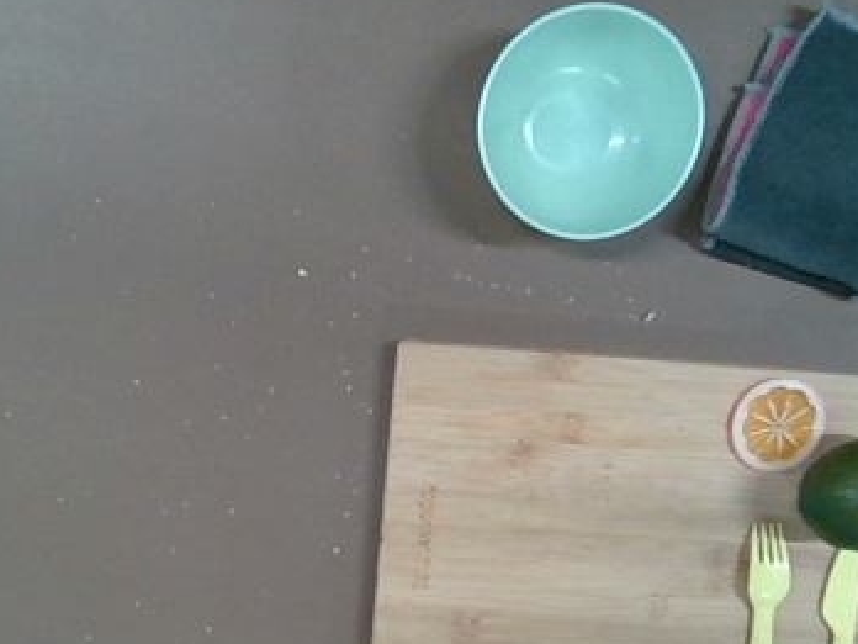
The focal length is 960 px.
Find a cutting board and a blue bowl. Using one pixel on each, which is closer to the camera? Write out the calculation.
Cutting board: at (570, 502), depth ≈ 58.8 cm
Blue bowl: at (592, 99), depth ≈ 53.2 cm
Depths: 53.2 < 58.8
Answer: blue bowl
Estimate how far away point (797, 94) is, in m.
0.530
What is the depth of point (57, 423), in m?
0.597
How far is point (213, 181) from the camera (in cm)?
56.2
